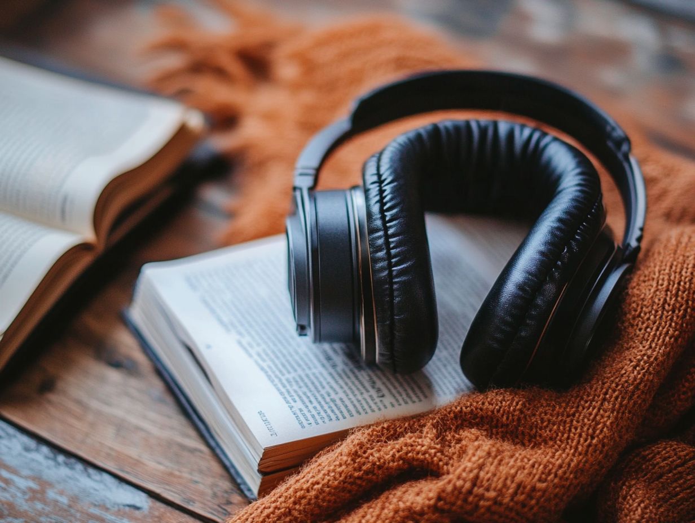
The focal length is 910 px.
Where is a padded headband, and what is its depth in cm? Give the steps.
Pixel: (505, 101)
Edge pixels: (355, 103), (628, 148)
Size in pixels = sqrt((628 - 355)^2 + (148 - 103)^2) = 277 px
Actual size ≈ 14.0 cm
Distance from the camera = focal length * actual size / size in pixels = 910 * 14.0 / 277 = 46.0 cm
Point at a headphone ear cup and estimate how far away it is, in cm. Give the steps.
Pixel: (398, 267)
Edge pixels: (392, 142), (410, 369)
Size in pixels = sqrt((410 - 392)^2 + (369 - 142)^2) = 228 px
Actual size ≈ 9.8 cm
Distance from the camera = focal length * actual size / size in pixels = 910 * 9.8 / 228 = 39.1 cm
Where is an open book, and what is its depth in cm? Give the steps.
Pixel: (284, 368)
Edge pixels: (165, 376), (482, 301)
Size in pixels = sqrt((482 - 165)^2 + (376 - 301)^2) = 326 px
Actual size ≈ 15.7 cm
Distance from the camera = focal length * actual size / size in pixels = 910 * 15.7 / 326 = 43.8 cm
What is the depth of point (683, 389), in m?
0.407
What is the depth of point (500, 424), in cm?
40.4
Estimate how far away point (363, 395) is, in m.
0.424
